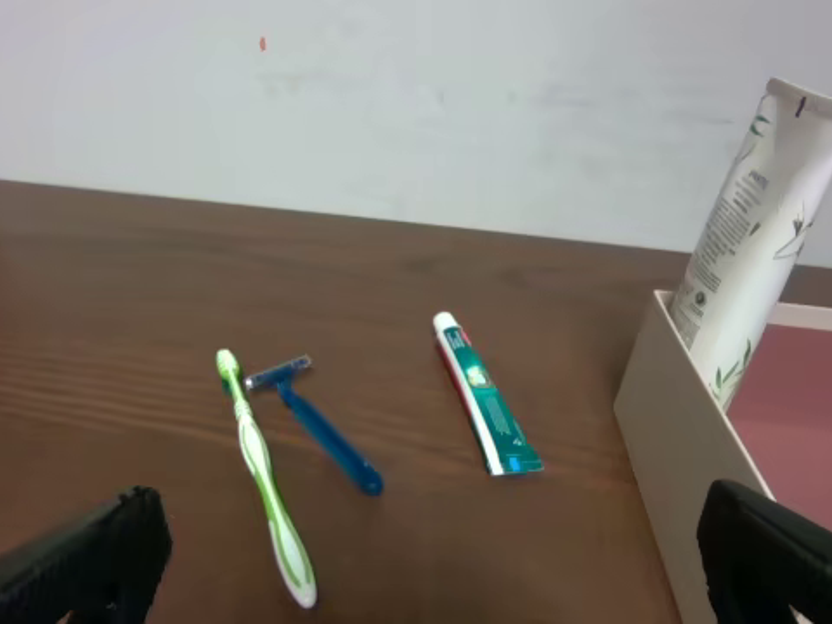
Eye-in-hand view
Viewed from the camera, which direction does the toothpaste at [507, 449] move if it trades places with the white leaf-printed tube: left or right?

right

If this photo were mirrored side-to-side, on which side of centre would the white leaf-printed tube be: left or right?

left

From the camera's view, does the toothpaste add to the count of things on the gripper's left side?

no

